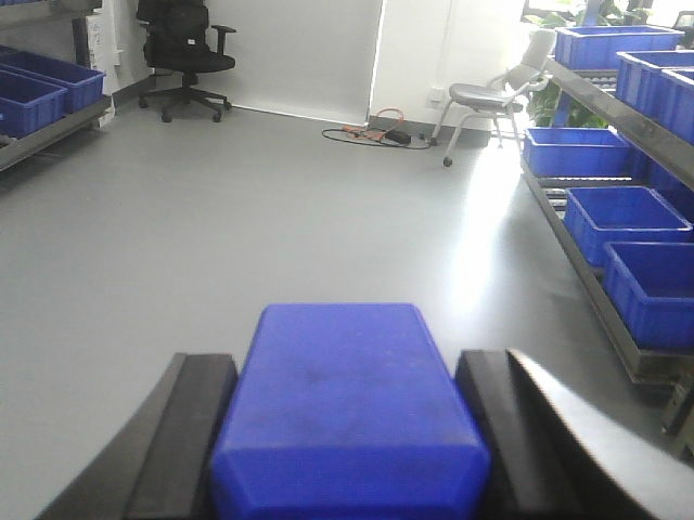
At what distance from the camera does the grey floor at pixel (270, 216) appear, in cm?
249.7cm
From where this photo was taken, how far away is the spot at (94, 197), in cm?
248.3cm
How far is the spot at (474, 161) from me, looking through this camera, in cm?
351.8cm
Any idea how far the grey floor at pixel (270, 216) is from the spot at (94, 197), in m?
0.801m
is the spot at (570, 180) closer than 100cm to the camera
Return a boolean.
False
